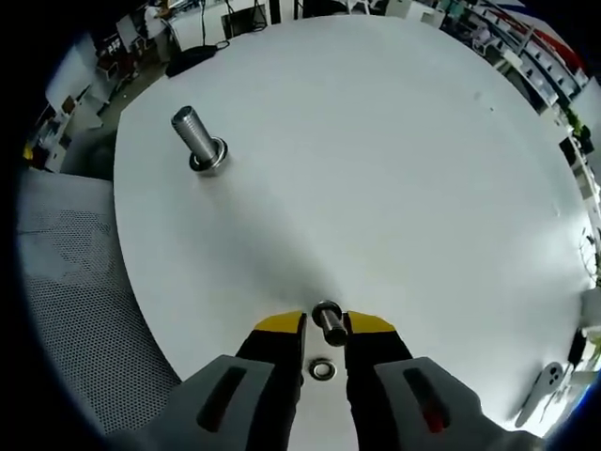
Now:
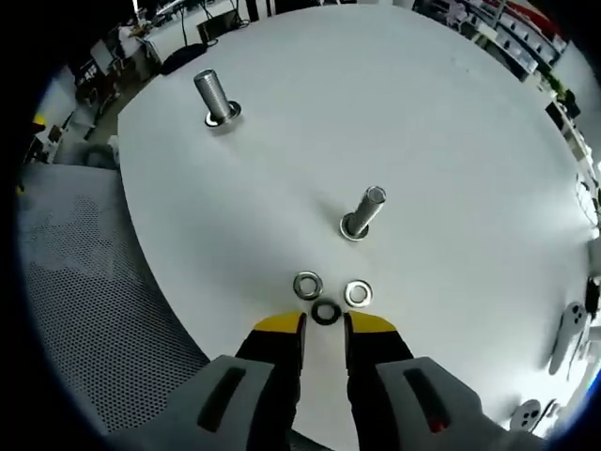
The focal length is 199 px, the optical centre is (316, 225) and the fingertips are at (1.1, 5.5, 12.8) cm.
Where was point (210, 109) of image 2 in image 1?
[193, 151]
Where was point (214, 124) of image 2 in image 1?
[199, 167]
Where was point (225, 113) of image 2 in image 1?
[211, 154]
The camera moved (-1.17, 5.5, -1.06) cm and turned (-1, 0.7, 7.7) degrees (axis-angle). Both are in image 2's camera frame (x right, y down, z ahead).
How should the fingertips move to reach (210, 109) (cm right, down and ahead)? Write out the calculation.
Same point in image 1: (193, 151)
Lens distortion: too large to triangulate
Estimated depth ≈ 13.6 cm
Right of the camera ≈ -9.4 cm
Down from the camera ≈ -10.3 cm
From the fingertips = (right, down, depth) - fingertips = (-9.4, -10.3, 13.6) - (1.1, 5.5, 12.8) = (-10.5, -15.8, 0.8) cm
If I closed now, would that point be between the fingertips? no
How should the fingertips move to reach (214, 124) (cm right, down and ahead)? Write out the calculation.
Same point in image 1: (199, 167)
Lens distortion: too large to triangulate
Estimated depth ≈ 15.0 cm
Right of the camera ≈ -9.5 cm
Down from the camera ≈ -9.4 cm
From the fingertips = (right, down, depth) - fingertips = (-9.5, -9.4, 15.0) - (1.1, 5.5, 12.8) = (-10.6, -14.9, 2.2) cm
If I closed now, would that point be between the fingertips? no
